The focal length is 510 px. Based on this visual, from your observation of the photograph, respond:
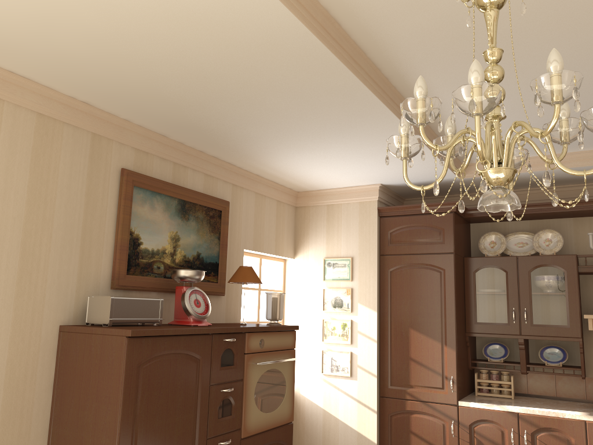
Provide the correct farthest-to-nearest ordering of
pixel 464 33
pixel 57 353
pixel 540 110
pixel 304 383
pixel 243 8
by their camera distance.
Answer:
1. pixel 304 383
2. pixel 57 353
3. pixel 464 33
4. pixel 243 8
5. pixel 540 110

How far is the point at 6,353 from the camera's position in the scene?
231cm

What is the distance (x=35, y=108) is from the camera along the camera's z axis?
8.19 feet

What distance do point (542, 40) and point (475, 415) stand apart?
2.62 meters

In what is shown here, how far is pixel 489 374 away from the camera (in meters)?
4.20

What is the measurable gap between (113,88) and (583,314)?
145 inches

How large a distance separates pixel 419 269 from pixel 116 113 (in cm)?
249

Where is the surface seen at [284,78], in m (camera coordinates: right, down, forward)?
(-0.06, -0.66, 2.35)

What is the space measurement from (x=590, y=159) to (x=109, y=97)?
3146mm

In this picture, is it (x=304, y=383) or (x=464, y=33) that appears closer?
(x=464, y=33)

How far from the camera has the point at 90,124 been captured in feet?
9.04

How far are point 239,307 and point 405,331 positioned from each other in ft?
4.30

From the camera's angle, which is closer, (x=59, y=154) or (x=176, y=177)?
(x=59, y=154)

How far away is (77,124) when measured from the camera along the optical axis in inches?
106

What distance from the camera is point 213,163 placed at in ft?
11.9

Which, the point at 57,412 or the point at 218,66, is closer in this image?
the point at 218,66

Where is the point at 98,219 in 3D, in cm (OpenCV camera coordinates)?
(-108, -1, 279)

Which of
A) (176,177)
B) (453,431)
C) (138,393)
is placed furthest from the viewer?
(453,431)

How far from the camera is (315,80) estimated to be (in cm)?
237

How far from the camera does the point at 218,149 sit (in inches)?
136

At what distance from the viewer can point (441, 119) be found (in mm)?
3069

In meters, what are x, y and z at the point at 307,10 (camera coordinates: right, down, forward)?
(0.04, -0.78, 1.90)

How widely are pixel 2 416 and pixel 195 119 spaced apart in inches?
68.3
